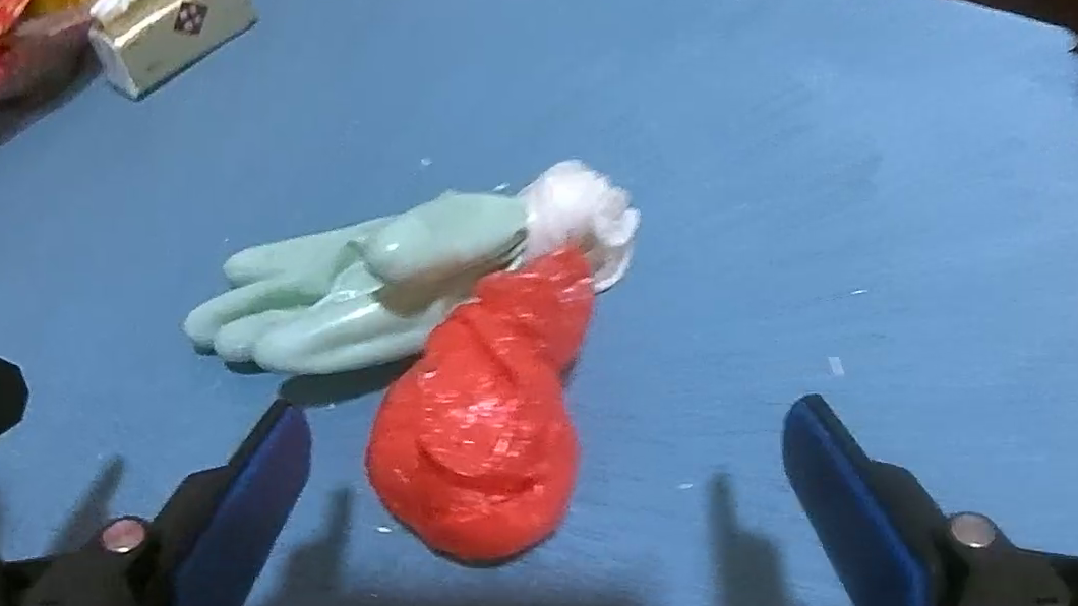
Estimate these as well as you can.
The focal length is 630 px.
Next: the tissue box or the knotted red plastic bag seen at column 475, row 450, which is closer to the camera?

The knotted red plastic bag is closest.

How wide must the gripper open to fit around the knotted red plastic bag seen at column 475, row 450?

My estimate is 4.1 cm.

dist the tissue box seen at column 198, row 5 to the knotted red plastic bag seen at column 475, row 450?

Roughly 41.0 cm.

